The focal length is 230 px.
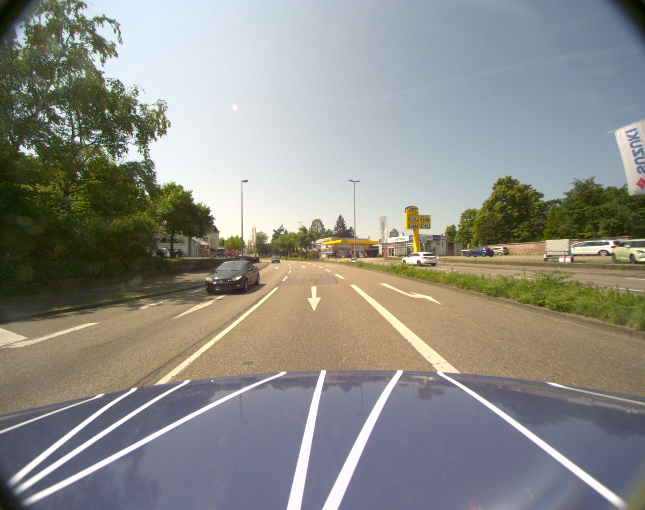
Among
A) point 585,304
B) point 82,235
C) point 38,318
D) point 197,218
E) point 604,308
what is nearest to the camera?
point 604,308

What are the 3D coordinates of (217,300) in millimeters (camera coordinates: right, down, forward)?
(-4214, 1685, 8961)

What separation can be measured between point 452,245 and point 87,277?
243ft

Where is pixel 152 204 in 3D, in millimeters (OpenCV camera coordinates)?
(-9637, -2983, 12745)

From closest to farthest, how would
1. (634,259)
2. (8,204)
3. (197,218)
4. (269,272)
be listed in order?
1. (8,204)
2. (634,259)
3. (269,272)
4. (197,218)

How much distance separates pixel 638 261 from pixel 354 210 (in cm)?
2099

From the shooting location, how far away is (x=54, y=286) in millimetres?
10159

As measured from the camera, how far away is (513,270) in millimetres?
16048

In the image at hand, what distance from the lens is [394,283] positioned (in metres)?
12.2

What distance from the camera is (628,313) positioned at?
14.5 feet

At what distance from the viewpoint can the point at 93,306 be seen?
784 cm

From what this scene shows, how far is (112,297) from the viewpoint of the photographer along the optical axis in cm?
963

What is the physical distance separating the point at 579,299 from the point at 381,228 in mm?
38092

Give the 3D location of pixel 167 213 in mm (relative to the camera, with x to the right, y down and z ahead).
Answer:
(-13743, -3844, 19919)

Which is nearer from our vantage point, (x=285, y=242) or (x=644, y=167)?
(x=644, y=167)

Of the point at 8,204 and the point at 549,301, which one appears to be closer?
the point at 549,301

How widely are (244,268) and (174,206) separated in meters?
15.4

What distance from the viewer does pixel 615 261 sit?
13.4 metres

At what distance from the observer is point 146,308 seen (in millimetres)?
7762

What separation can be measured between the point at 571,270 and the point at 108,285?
92.1 ft

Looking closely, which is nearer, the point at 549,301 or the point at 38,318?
the point at 549,301

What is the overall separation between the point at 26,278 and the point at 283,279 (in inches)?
451

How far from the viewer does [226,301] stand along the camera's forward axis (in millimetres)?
8580
